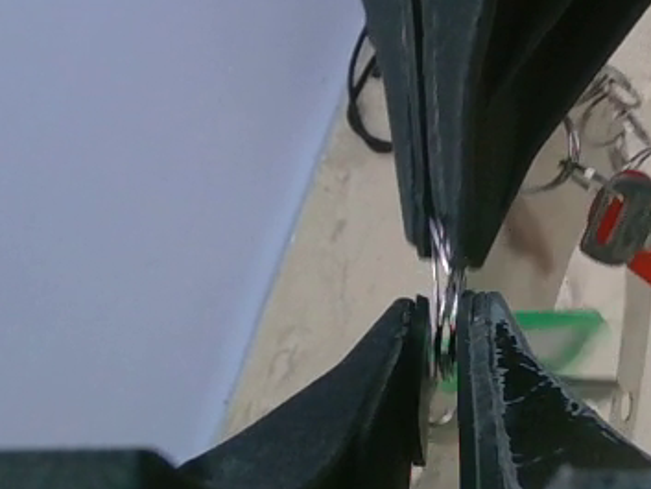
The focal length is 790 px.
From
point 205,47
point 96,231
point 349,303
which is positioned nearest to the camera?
point 349,303

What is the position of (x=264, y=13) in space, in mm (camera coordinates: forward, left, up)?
(833, 61, 239)

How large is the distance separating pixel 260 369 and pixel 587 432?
2.194ft

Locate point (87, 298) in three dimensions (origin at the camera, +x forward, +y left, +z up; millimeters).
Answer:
(728, 194, -43)

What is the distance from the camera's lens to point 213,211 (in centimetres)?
79.4

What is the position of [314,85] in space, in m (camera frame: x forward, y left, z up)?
(0.866, 0.010, 0.172)

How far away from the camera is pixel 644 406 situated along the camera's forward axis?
16.98 inches

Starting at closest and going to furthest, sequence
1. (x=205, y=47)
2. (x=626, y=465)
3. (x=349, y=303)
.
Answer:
(x=626, y=465)
(x=349, y=303)
(x=205, y=47)

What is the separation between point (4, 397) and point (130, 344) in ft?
0.335

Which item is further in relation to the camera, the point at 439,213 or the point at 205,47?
the point at 205,47

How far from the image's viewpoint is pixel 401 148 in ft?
0.519

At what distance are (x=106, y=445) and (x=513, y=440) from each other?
0.695 meters

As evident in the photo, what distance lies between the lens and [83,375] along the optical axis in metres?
0.724

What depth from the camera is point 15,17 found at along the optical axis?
698mm

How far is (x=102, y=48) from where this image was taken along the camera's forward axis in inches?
29.06

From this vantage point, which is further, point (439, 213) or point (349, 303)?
point (349, 303)

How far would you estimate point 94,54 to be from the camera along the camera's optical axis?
734mm

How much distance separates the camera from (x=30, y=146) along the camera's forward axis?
27.68 inches

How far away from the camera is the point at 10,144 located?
0.695 meters

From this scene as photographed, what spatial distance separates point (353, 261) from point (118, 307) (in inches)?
8.12

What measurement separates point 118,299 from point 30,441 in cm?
12.8

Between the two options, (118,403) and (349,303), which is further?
(118,403)

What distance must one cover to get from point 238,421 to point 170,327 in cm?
10.7
